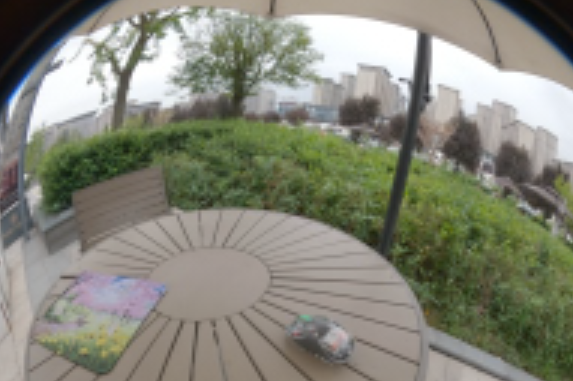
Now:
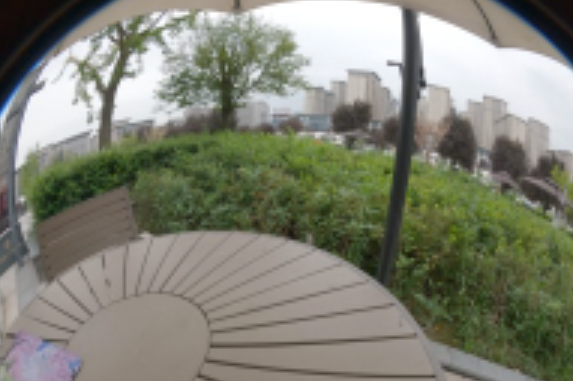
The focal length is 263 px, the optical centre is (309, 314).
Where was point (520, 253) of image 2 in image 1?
[508, 252]
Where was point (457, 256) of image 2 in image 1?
[448, 250]
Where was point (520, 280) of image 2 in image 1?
[506, 277]
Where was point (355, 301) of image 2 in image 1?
[363, 262]
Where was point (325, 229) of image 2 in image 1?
[331, 217]
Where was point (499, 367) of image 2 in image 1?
[481, 352]
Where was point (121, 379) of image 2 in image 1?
[208, 295]
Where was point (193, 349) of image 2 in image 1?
[260, 279]
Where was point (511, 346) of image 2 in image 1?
[494, 335]
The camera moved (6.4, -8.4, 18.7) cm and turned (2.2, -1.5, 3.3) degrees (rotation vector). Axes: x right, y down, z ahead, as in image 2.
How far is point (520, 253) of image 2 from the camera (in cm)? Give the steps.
Match in image 1: (508, 252)
Lens distortion: too large to triangulate
Depth by eye ≈ 137.9 cm
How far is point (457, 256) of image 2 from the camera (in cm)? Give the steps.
Match in image 1: (448, 250)
Lens distortion: too large to triangulate
Depth by eye ≈ 146.5 cm
